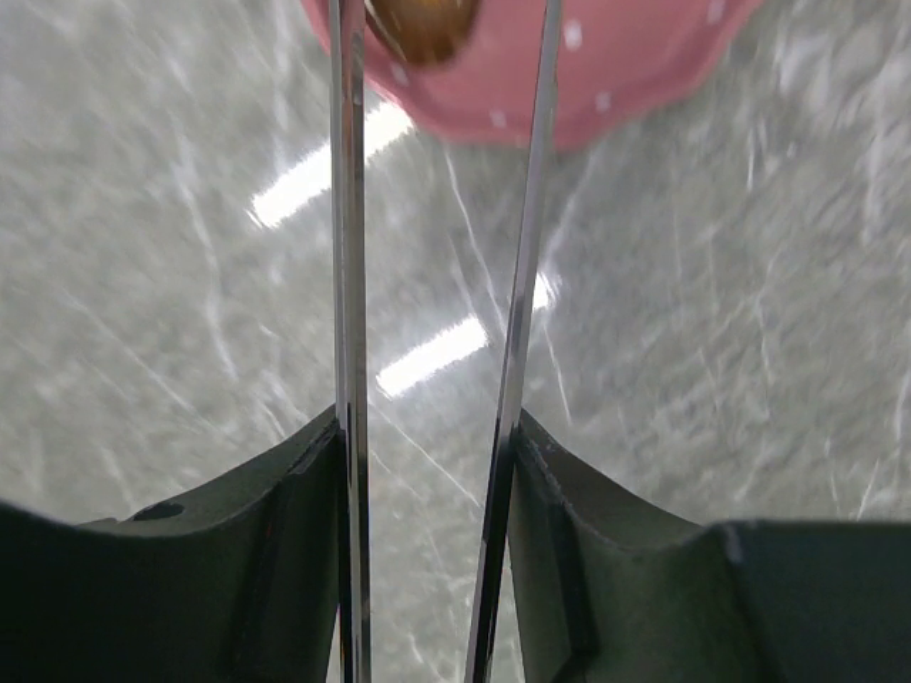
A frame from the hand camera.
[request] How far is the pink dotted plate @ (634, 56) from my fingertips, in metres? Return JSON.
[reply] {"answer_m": 0.172}
